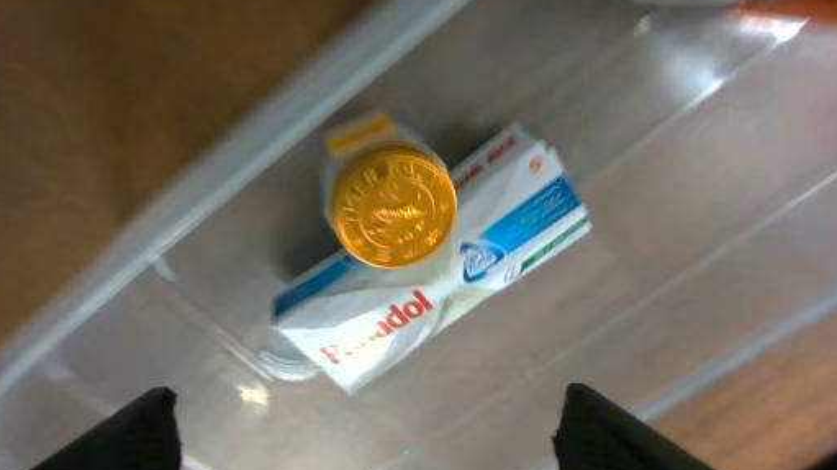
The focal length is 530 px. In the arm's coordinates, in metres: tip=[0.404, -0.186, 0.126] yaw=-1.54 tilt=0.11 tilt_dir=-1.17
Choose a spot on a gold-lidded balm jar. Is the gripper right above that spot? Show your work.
Gold-lidded balm jar: at (392, 205)
Where the gripper would land: (346, 232)
Error right in the picture: about 0.014 m
Error up in the picture: about 0.009 m
Picture right, in the arm's axes = (cos(yaw), sin(yaw)) = (cos(-1.54), sin(-1.54)) = (0.031, -1.000)
Picture up, in the arm's axes = (-sin(yaw), cos(yaw)) = (1.000, 0.031)
Move = error right * picture right + error up * picture up = 0.014 * (0.031, -1.000) + 0.009 * (1.000, 0.031) = (0.009, -0.014) m
New position = tip + move = (0.404, -0.186) + (0.009, -0.014) = (0.413, -0.200) m
Distance to move = sqrt(0.009^2 + (-0.014)^2) = 0.017 m
Lined up (within 0.02 m)? 0.017 < 0.02, so yes
